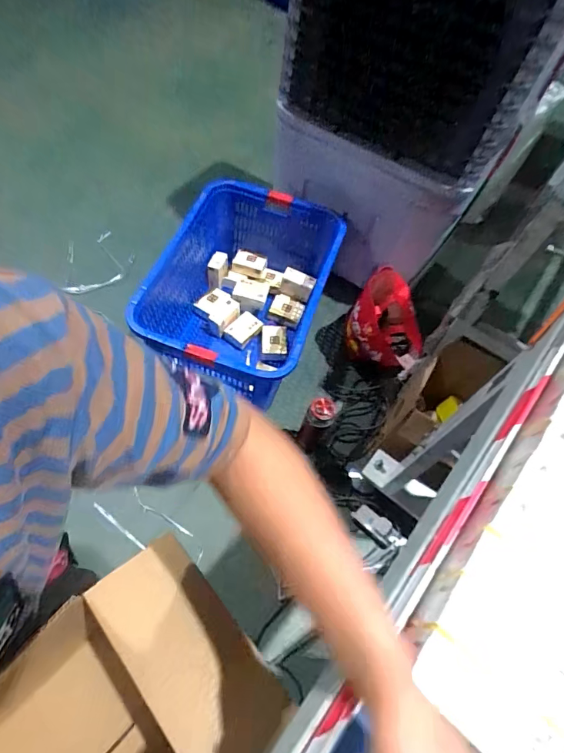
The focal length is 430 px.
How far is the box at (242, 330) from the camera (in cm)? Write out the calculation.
Opposite edges: (229, 342), (256, 317)
Real size ≈ 13.2 cm
Size in pixels = √((256 - 229)² + (342 - 317)²) = 37 px
Distance = focal length · real size / size in pixels = 430 · 13.2 / 37 = 153.4 cm
